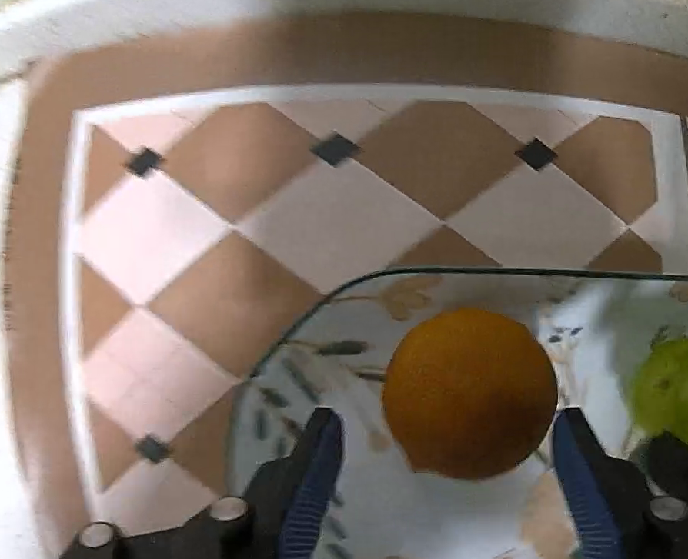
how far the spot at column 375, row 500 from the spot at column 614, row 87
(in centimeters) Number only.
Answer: 21.0
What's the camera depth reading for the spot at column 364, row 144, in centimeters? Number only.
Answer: 18.2
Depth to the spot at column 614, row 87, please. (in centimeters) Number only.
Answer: 17.9
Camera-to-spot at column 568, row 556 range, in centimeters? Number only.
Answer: 16.4
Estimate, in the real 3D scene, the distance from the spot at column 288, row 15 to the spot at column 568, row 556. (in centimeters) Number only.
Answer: 26.7
